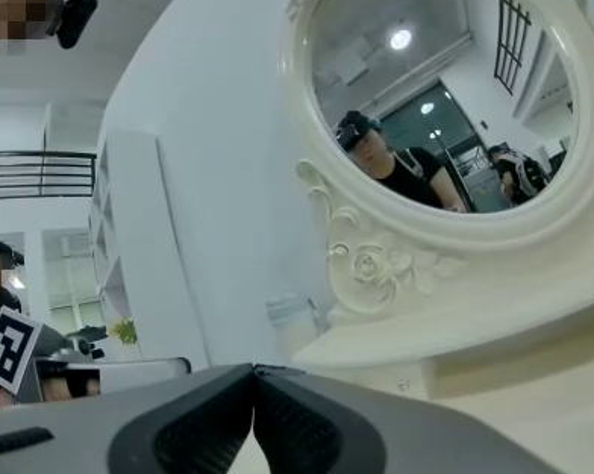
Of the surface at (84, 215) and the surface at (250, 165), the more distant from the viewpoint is the surface at (84, 215).
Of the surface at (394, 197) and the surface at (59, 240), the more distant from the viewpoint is the surface at (59, 240).
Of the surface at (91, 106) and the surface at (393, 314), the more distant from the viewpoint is the surface at (91, 106).
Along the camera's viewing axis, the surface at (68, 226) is 2.01 metres out.
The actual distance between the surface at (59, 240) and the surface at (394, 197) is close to 3.74 metres.
